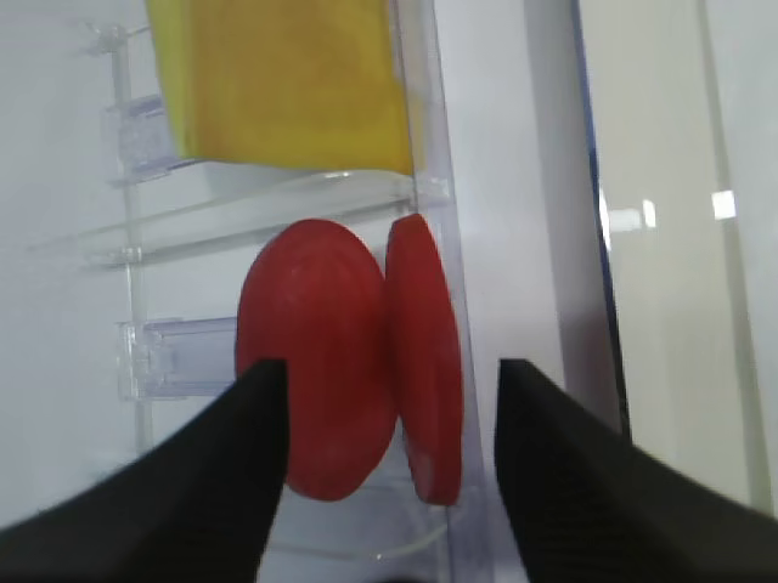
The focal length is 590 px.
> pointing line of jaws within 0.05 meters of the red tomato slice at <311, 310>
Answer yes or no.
yes
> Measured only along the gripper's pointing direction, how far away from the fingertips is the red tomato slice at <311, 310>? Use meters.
0.060
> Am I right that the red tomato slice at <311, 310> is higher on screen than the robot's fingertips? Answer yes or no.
yes
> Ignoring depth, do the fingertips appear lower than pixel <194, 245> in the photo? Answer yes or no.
yes
